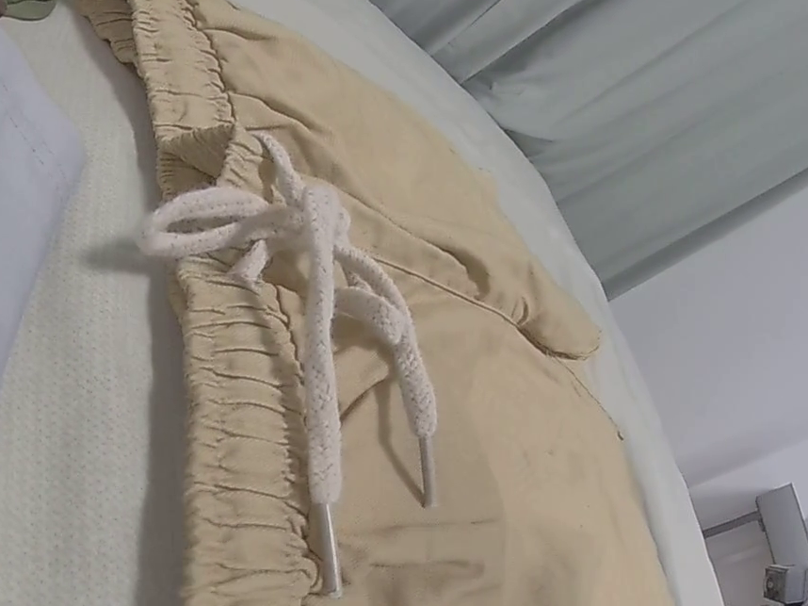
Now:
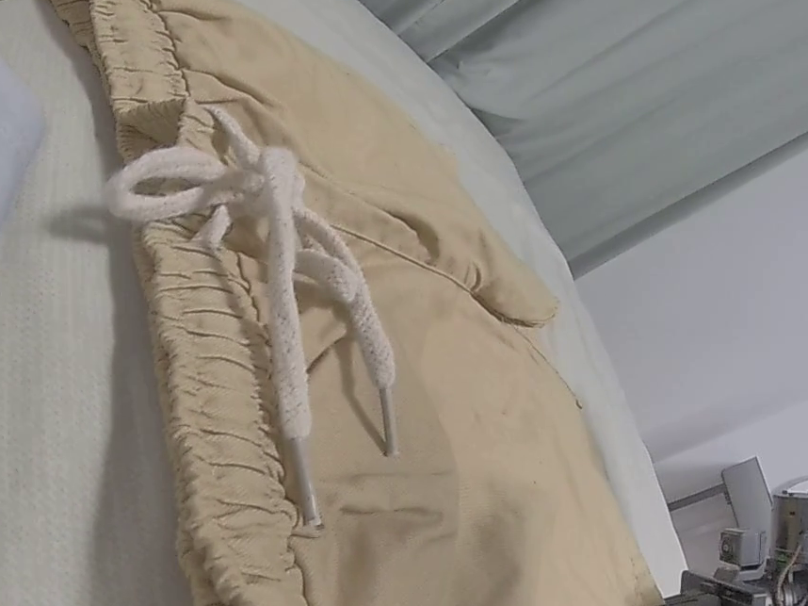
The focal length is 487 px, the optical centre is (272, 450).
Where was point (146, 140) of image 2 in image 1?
[189, 170]
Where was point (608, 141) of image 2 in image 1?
[642, 162]
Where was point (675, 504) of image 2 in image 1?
[709, 533]
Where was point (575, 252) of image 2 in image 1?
[609, 274]
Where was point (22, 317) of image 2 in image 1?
[60, 368]
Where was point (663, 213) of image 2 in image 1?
[697, 234]
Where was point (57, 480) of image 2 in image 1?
[100, 553]
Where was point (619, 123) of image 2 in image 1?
[653, 143]
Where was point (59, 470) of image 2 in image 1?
[102, 543]
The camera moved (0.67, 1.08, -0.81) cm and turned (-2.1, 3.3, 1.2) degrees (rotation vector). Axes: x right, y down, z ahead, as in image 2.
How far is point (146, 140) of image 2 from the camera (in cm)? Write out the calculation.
Same point in image 1: (189, 170)
Lens distortion: too large to triangulate
Depth ≈ 13.6 cm
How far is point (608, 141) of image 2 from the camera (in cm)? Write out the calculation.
Same point in image 1: (642, 162)
Lens distortion: too large to triangulate
Depth ≈ 127.1 cm
